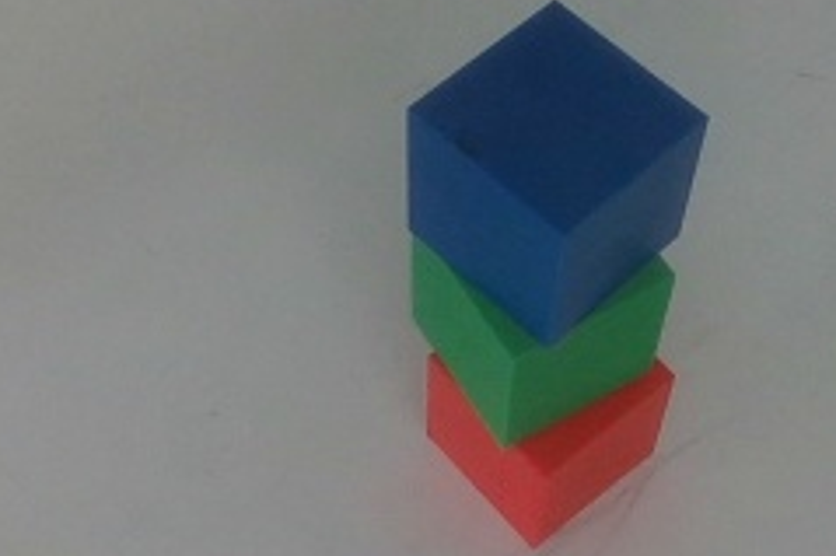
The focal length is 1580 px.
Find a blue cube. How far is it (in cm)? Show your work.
Position in the image: (550, 138)
Edges: (456, 267), (637, 67)
Apparent size = sqrt((637 - 456)^2 + (267 - 67)^2) = 270 px
True size ≈ 6.5 cm
Depth = focal length * true size / apparent size = 1580 * 6.5 / 270 = 38.0 cm
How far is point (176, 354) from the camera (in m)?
0.51
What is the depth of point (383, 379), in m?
0.51
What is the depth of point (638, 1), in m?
0.60
